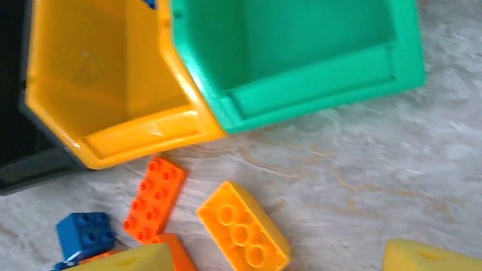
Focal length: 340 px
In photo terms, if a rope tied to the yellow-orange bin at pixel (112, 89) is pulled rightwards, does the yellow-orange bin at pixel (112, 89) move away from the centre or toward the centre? Toward the centre.
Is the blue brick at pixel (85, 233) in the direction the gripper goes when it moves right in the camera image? No.
